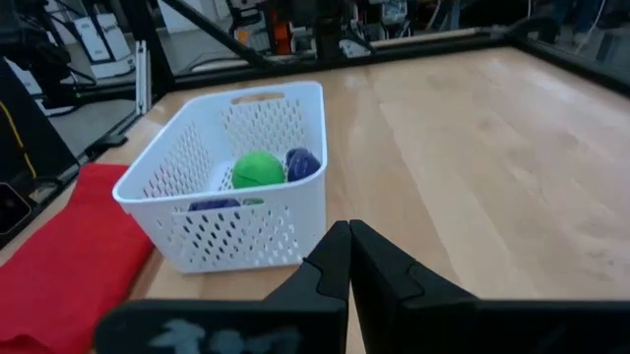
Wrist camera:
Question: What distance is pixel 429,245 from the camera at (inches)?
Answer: 9.7 inches

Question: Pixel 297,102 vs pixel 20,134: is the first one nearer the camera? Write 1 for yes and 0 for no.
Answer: 1

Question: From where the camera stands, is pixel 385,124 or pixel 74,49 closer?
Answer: Pixel 385,124

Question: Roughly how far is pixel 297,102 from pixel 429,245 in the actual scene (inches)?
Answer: 7.4 inches

